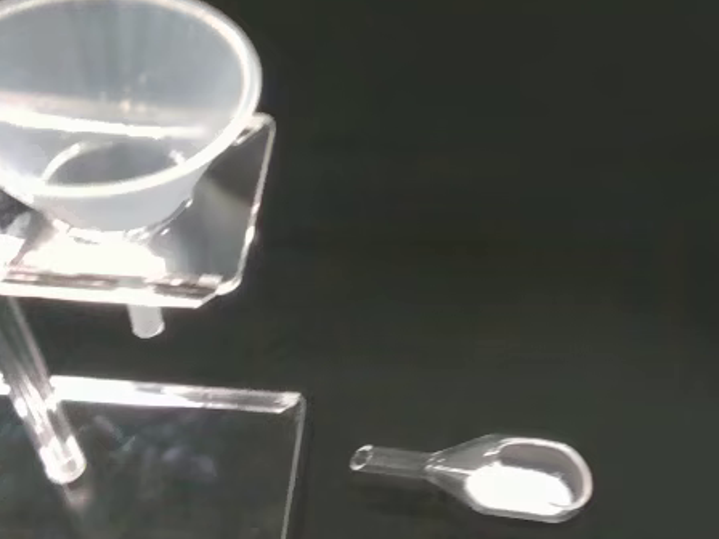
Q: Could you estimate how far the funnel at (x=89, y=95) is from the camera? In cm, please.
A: 30.9 cm
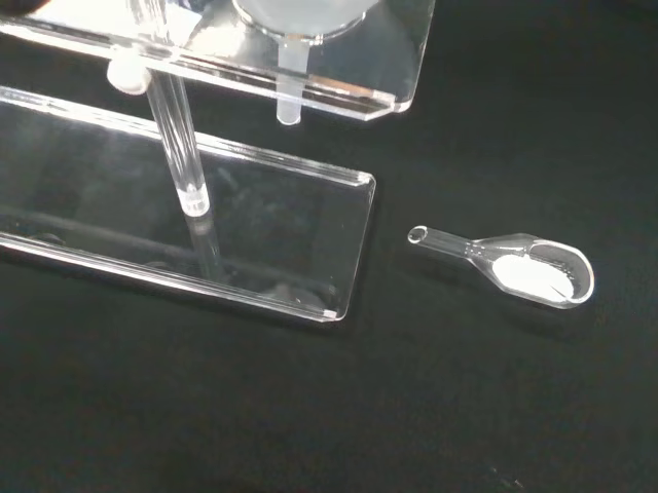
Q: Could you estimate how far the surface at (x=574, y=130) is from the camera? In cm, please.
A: 41.2 cm
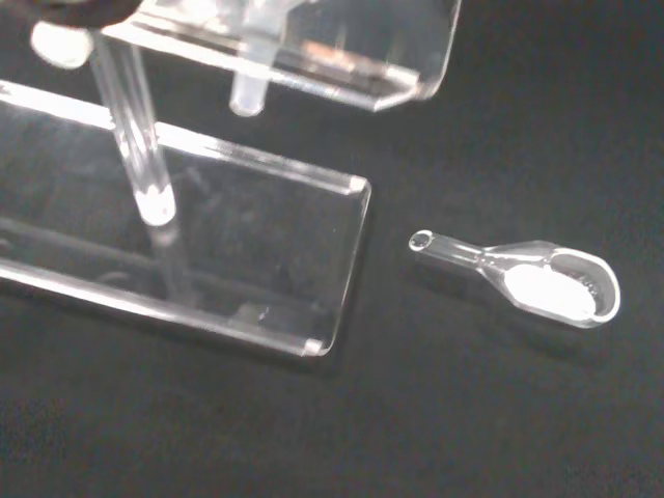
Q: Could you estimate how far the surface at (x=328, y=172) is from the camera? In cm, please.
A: 33.5 cm
